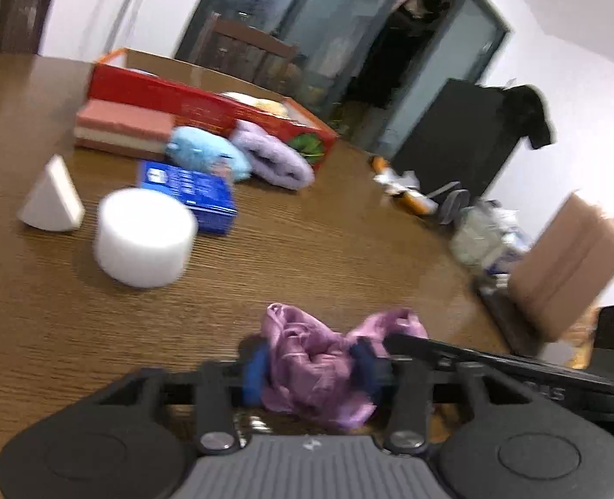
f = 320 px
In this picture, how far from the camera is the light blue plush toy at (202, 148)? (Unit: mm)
approximately 271 millimeters
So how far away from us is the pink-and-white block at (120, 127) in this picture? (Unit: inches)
approximately 9.7 inches
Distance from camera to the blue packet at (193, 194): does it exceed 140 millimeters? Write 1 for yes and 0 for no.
1
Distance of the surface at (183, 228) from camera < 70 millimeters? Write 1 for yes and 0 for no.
0
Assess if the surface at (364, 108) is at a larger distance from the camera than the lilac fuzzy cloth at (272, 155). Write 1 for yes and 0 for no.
1
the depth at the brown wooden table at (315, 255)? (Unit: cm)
approximately 28.7 centimeters
